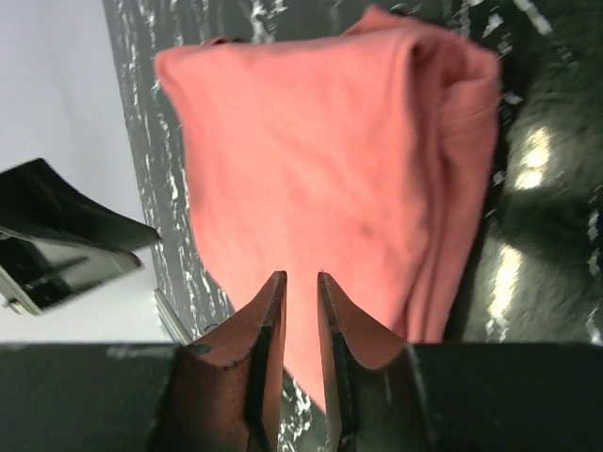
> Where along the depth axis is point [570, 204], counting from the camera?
4.7 inches
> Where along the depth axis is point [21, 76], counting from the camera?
22.8 inches
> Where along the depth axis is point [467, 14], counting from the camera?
5.2 inches
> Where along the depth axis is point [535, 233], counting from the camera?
5.2 inches
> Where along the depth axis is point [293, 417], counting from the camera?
14.2 inches
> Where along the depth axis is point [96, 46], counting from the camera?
24.2 inches
